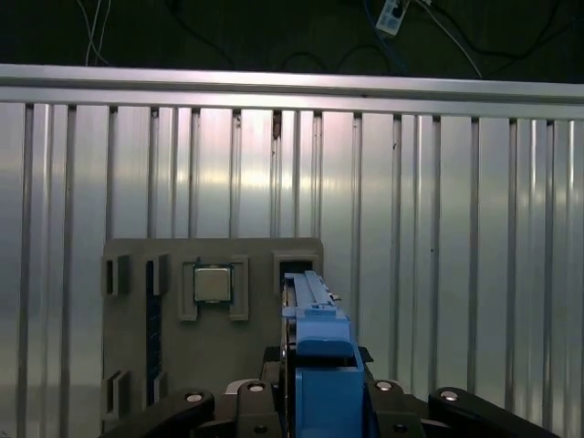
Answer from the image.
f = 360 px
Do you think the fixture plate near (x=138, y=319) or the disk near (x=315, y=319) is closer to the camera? The disk.
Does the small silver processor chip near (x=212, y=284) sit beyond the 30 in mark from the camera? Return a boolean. False
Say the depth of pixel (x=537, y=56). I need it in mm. 1244 mm.
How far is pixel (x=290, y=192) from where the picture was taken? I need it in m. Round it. 0.36 m.
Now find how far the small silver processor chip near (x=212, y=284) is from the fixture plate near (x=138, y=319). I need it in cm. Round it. 8 cm.
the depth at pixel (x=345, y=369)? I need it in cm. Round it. 12 cm.
